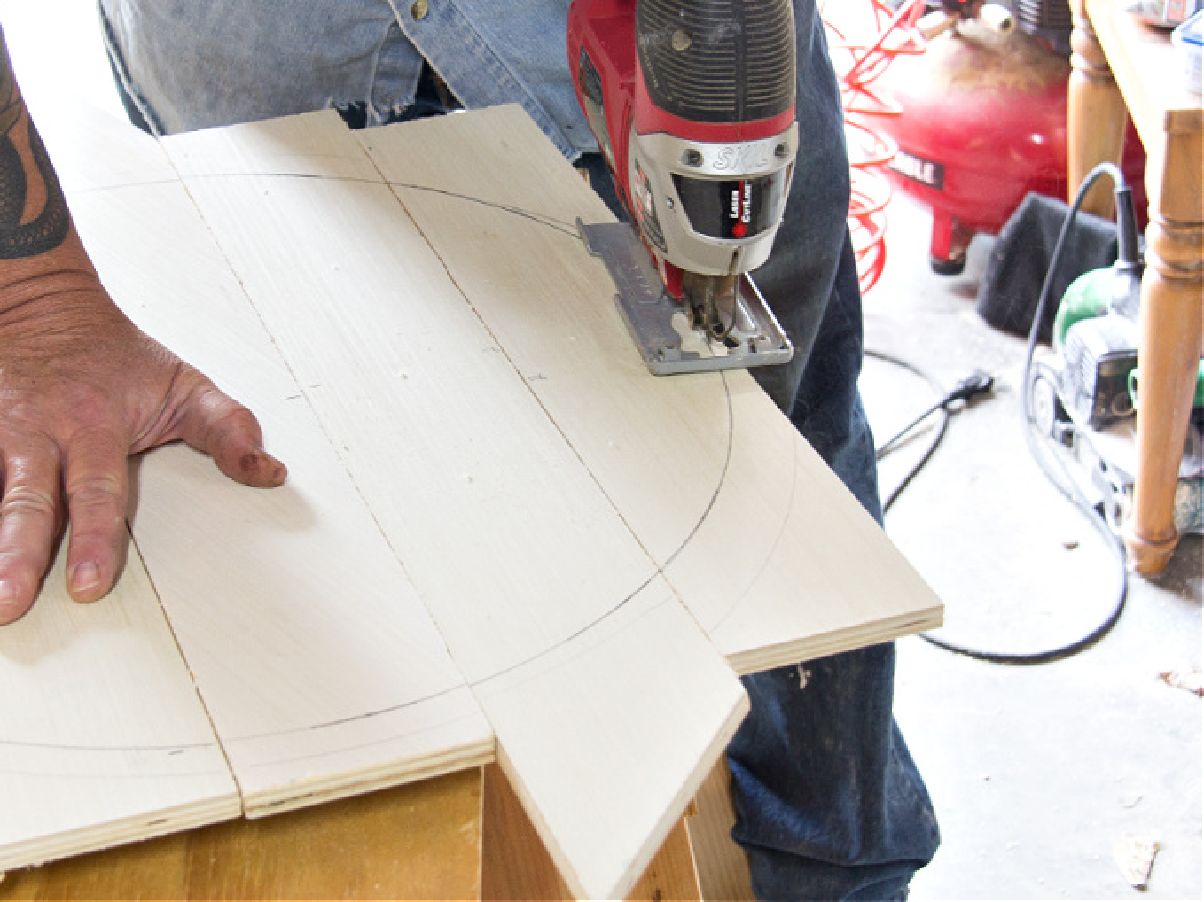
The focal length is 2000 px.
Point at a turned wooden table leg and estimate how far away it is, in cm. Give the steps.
Pixel: (1165, 346)
Edge pixels: (1151, 573), (1183, 133)
Size in pixels = sqrt((1183 - 1151)^2 + (573 - 133)^2) = 441 px
Actual size: about 49.4 cm
Distance from the camera = focal length * actual size / size in pixels = 2000 * 49.4 / 441 = 224.0 cm
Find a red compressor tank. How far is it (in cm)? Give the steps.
Pixel: (979, 132)
Edge pixels: (961, 270), (997, 29)
Size in pixels = sqrt((997 - 961)^2 + (270 - 29)^2) = 244 px
Actual size: about 33.4 cm
Distance from the camera = focal length * actual size / size in pixels = 2000 * 33.4 / 244 = 273.8 cm
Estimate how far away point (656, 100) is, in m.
1.423
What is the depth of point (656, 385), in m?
1.504
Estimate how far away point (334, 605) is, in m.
1.355
